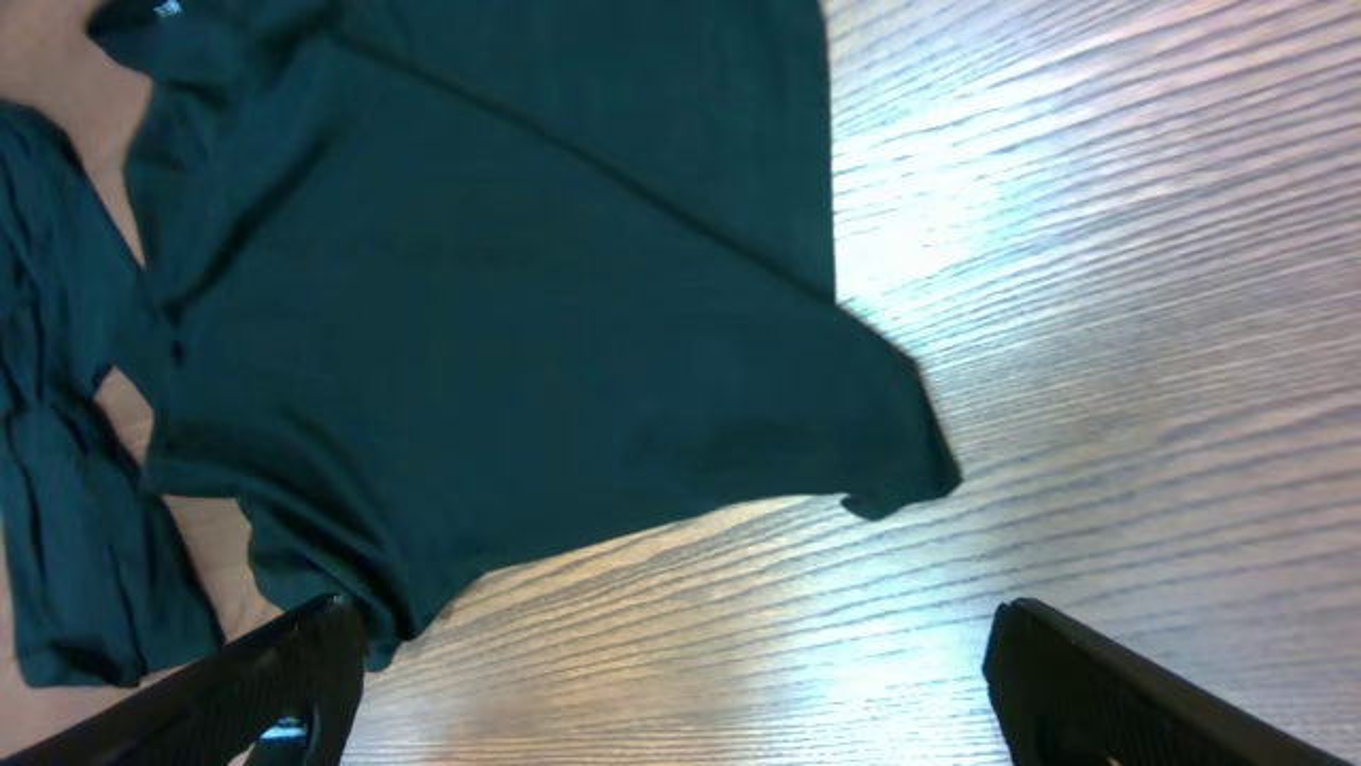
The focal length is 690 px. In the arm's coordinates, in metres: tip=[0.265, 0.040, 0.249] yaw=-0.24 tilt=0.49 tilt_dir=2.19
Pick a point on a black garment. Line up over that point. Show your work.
Black garment: at (498, 352)
Going straight down, the gripper lands at: (874, 397)
Gap right in the picture ≈ -0.219 m
Gap up in the picture ≈ 0.013 m
Picture right, in the arm's axes = (cos(yaw), sin(yaw)) = (cos(-0.24), sin(-0.24)) = (0.971, -0.238)
Picture up, in the arm's axes = (-sin(yaw), cos(yaw)) = (0.238, 0.971)
Move = gap right × picture right + gap up × picture up = -0.219 × (0.971, -0.238) + 0.013 × (0.238, 0.971) = (-0.210, 0.065) m
New position = tip + move = (0.265, 0.040) + (-0.210, 0.065) = (0.055, 0.105) m
Distance to move = √((-0.210)² + 0.065²) = 0.220 m
Lined up already (within 0.02 m)? 0.220 ≥ 0.02, so no
